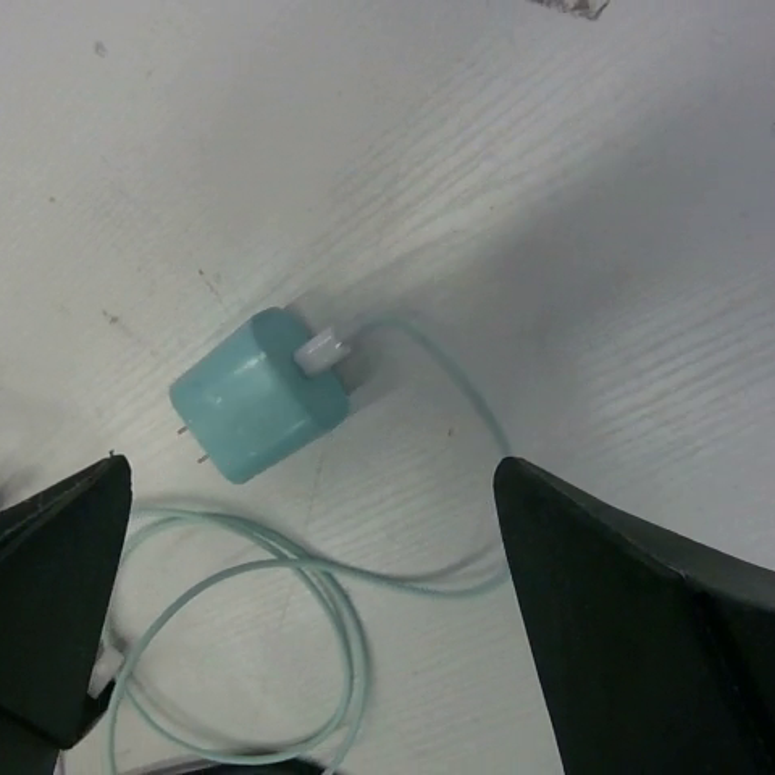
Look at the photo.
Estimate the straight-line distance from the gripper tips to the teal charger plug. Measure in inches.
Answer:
2.2 in
